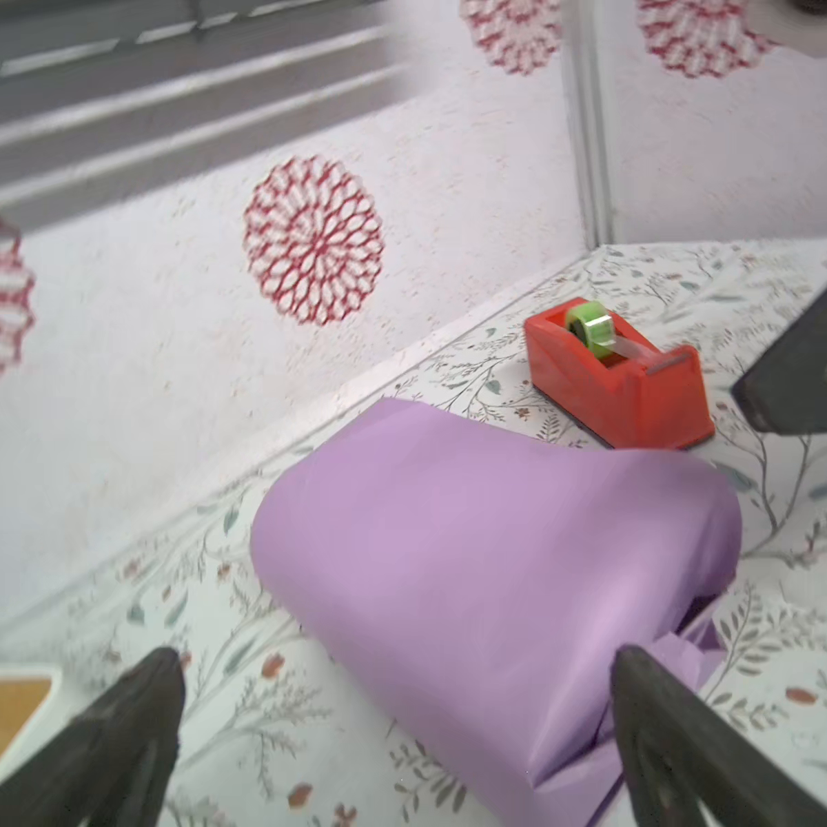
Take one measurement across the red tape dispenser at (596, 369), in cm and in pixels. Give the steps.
Physical span ≈ 16.7 cm
Edge pixels: (524, 336), (714, 425)
Apparent span = √((714 - 524)² + (425 - 336)²) = 210 px
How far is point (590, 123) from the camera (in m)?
0.664
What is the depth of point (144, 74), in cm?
39.7
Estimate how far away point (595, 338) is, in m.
0.355
